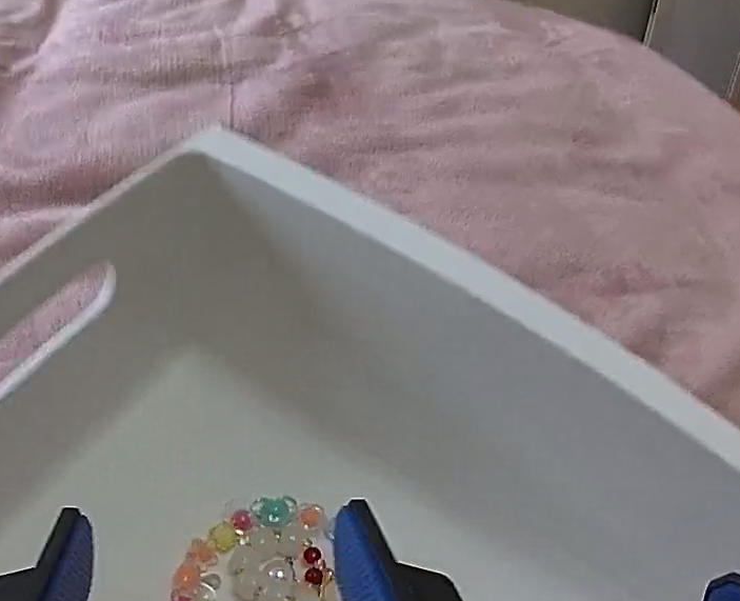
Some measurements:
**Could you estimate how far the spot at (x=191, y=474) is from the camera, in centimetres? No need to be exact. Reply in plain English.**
I'd say 22 cm.

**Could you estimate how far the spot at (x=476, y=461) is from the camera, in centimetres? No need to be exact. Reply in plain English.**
I'd say 21 cm.

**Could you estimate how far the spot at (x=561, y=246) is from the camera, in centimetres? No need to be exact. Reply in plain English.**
I'd say 36 cm.

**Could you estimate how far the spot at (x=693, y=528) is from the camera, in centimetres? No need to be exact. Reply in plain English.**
I'd say 18 cm.

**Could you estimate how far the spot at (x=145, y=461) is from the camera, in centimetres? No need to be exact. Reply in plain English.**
I'd say 22 cm.

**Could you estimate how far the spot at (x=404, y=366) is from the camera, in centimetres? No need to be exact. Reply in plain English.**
I'd say 21 cm.

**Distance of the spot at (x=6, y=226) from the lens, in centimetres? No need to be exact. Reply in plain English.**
About 28 cm from the camera.

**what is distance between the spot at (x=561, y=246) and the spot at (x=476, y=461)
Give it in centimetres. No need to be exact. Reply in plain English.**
18 cm or so.

